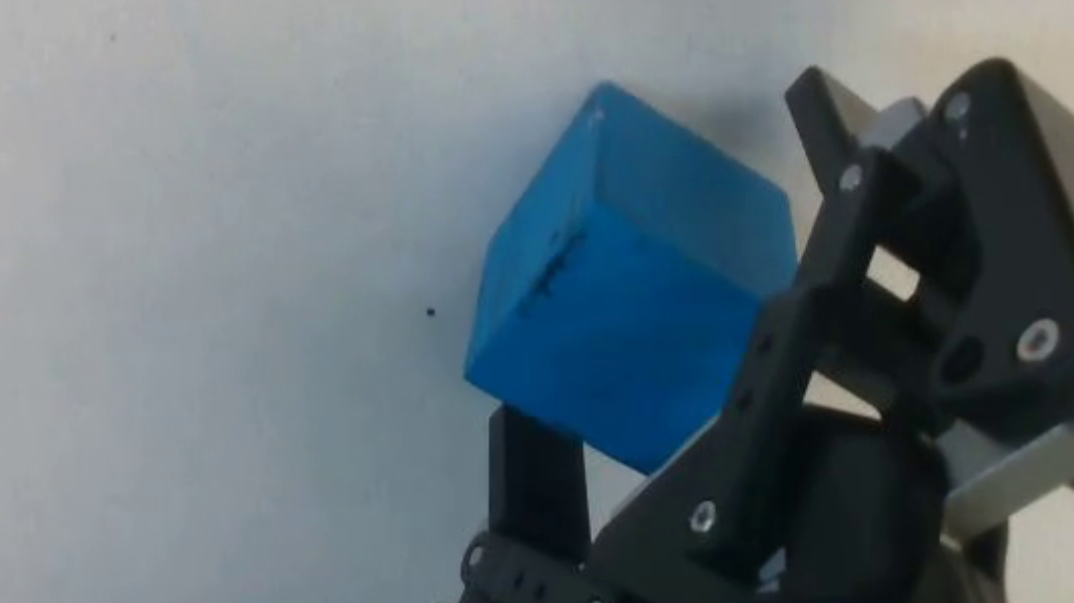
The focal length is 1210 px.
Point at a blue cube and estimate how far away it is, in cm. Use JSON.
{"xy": [632, 267], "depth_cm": 22.1}
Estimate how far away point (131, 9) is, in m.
0.252
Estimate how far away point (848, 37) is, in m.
0.243
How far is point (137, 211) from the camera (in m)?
0.284
